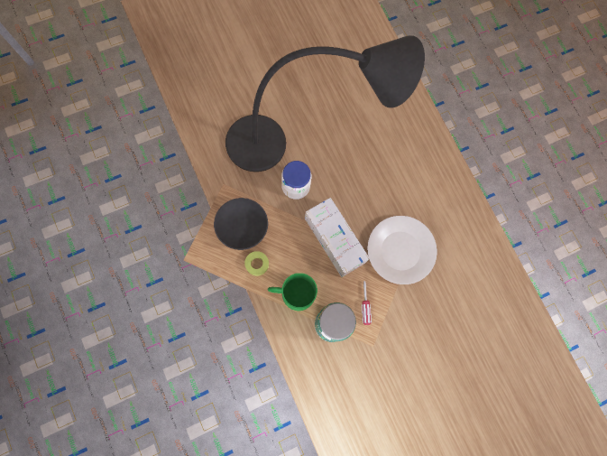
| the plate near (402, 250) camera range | 4.3 feet |
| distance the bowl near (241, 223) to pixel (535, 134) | 4.9 feet |
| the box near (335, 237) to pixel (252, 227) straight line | 0.7 feet |
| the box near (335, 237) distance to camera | 4.0 feet |
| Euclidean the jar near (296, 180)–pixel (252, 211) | 0.5 feet |
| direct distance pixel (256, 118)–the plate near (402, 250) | 1.7 feet |
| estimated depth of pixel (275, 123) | 4.5 feet |
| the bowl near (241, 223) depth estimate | 4.3 feet |
